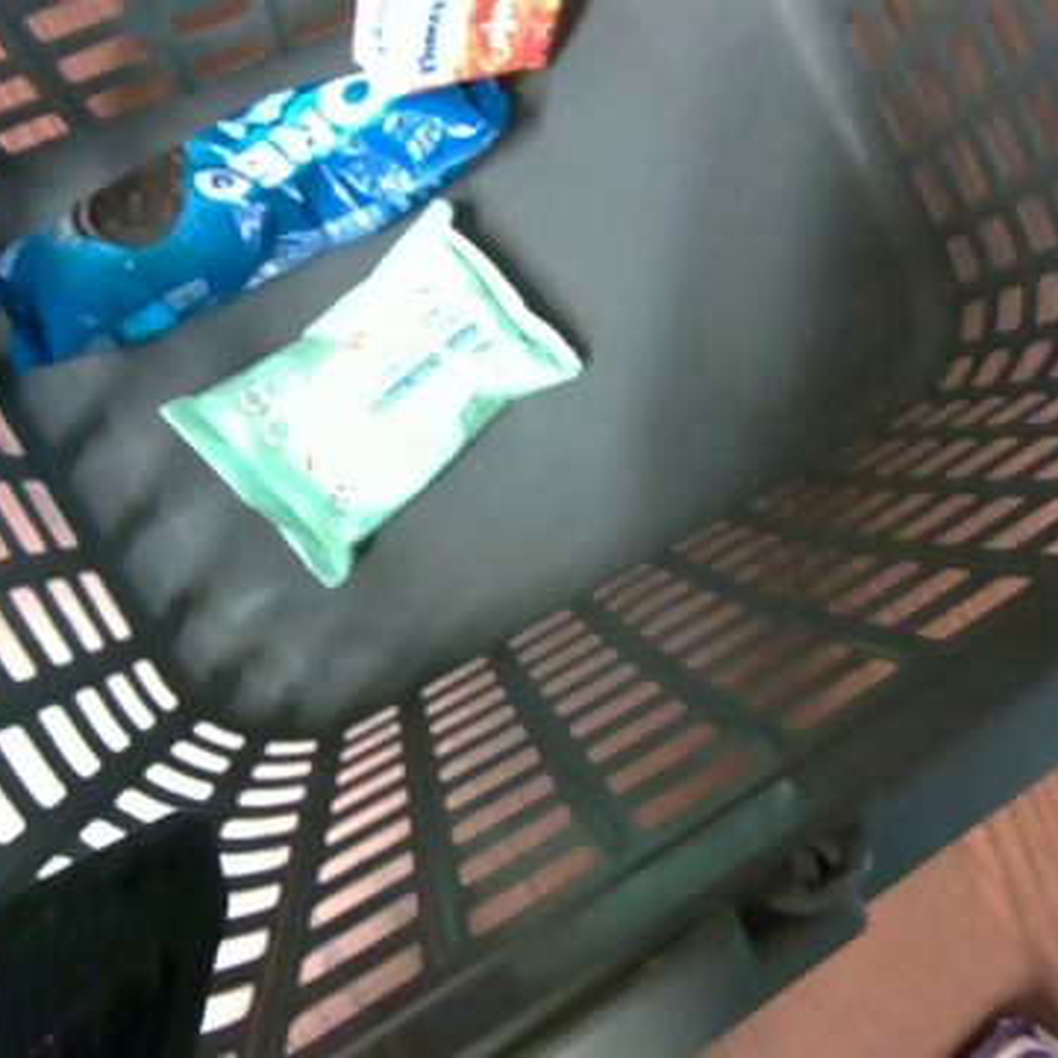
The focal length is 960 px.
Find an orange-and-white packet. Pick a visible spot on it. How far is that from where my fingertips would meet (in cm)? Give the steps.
Where the fingertips would meet: pixel (661, 868), depth ≈ 9.5 cm
Orange-and-white packet: pixel (412, 48), depth ≈ 32.0 cm
Ahead = object depth - fingertip depth = 32.0 - 9.5 = 22.5 cm
Right of the fingertips ≈ -8.6 cm
Down from the fingertips ≈ -19.6 cm
Straight-line distance = √(ahead² + right² + down²) = √(22.5² + (-8.6)² + (-19.6)²) = 31.1 cm
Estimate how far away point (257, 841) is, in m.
0.264
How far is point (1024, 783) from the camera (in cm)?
16.5
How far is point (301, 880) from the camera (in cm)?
23.5
